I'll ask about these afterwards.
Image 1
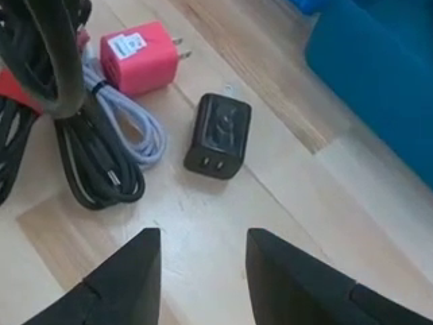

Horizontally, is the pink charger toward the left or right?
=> left
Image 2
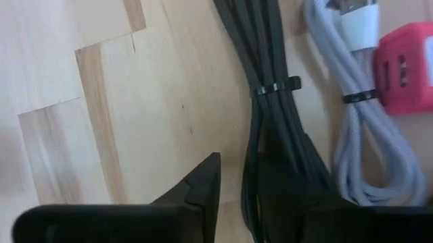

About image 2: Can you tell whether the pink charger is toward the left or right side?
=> right
